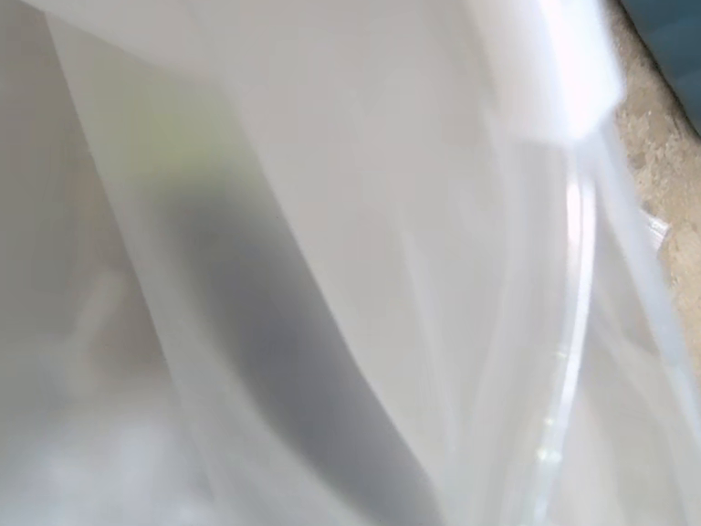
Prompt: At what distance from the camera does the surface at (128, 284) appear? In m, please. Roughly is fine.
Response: It's 0.18 m away.

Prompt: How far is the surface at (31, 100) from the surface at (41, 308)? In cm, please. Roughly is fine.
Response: My estimate is 5 cm.

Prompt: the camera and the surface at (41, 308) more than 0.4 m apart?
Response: no

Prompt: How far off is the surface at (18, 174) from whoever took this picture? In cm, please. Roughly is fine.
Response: It's roughly 17 cm from the lens.

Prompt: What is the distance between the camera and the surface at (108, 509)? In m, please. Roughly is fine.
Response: Its depth is about 0.18 m.

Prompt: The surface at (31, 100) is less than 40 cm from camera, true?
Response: yes

